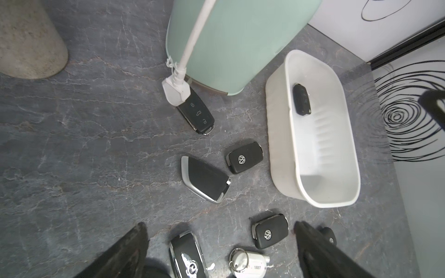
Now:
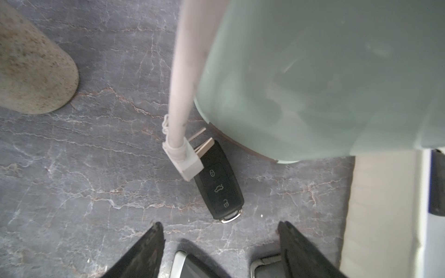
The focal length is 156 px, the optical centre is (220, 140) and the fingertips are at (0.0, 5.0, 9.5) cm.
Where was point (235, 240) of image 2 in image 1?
[213, 146]
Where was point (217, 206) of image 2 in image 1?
[199, 123]
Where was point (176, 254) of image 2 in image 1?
[181, 158]
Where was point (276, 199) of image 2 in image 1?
[231, 120]
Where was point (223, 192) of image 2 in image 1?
[201, 115]
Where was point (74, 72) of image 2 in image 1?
[64, 44]
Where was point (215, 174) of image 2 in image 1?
[194, 105]
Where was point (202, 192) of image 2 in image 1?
[188, 118]
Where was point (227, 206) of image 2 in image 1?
[205, 123]
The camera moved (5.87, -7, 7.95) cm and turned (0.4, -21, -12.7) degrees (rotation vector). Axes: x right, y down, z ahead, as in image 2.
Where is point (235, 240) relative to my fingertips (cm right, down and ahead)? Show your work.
Match in image 1: (213, 146)
Lens distortion: small, but non-square pixels can throw off triangulation
Depth by eye ≈ 14.7 cm
Right of the camera ≈ 1.4 cm
Down from the camera ≈ 8.8 cm
From the fingertips = (right, down, depth) − fingertips = (1.4, 8.8, 14.7) − (0.0, 5.0, 9.5) = (1.4, 3.8, 5.2) cm
Between the fingers? no
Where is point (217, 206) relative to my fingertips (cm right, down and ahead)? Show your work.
Match in image 1: (199, 123)
Lens distortion: small, but non-square pixels can throw off triangulation
Depth by eye ≈ 13.4 cm
Right of the camera ≈ -0.2 cm
Down from the camera ≈ 5.3 cm
From the fingertips = (right, down, depth) − fingertips = (-0.2, 5.3, 13.4) − (0.0, 5.0, 9.5) = (-0.2, 0.3, 3.9) cm
Between the fingers? no
